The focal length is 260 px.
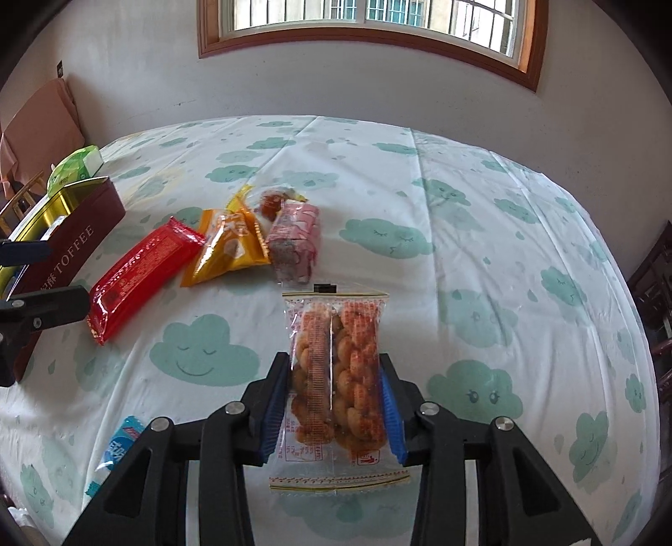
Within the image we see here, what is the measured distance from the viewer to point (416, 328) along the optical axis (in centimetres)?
14.5

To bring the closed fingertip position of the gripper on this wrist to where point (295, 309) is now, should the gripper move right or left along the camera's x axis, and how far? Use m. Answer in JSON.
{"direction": "left", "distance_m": 0.019}

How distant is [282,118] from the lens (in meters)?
0.420

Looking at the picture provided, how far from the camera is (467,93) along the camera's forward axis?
0.704 meters

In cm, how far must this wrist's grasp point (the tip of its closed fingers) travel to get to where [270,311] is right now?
4.8

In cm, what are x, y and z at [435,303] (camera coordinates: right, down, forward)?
(6.7, 0.9, 15.7)

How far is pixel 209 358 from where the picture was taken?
0.419ft

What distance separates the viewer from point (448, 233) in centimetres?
20.3

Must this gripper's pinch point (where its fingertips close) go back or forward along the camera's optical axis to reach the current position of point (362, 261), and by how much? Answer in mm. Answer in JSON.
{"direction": "forward", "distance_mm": 47}

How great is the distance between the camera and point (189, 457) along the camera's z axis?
61 mm

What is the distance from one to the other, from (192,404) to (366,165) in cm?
28.6

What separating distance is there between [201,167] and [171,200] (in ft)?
0.256

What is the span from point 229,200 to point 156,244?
0.087m

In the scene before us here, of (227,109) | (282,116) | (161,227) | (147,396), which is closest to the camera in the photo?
(147,396)

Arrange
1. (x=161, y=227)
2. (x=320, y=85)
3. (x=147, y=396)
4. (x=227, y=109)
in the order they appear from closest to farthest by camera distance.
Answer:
(x=147, y=396) → (x=161, y=227) → (x=320, y=85) → (x=227, y=109)

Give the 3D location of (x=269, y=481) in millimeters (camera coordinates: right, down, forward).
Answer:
(-28, 86, 91)

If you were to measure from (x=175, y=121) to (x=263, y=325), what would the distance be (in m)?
1.593

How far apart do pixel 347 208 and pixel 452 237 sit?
94 millimetres

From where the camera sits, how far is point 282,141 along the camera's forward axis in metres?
0.320

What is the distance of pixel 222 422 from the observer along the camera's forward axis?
6.7 cm

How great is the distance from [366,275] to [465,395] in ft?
0.319

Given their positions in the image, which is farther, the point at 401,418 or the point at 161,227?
the point at 161,227

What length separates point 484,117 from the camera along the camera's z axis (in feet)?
2.466

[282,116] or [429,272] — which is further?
[282,116]

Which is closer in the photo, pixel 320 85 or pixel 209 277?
pixel 209 277

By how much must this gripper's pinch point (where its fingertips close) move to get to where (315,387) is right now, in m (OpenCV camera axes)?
(-0.008, 0.004, -0.026)

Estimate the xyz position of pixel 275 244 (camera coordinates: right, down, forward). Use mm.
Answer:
(-30, -26, 139)
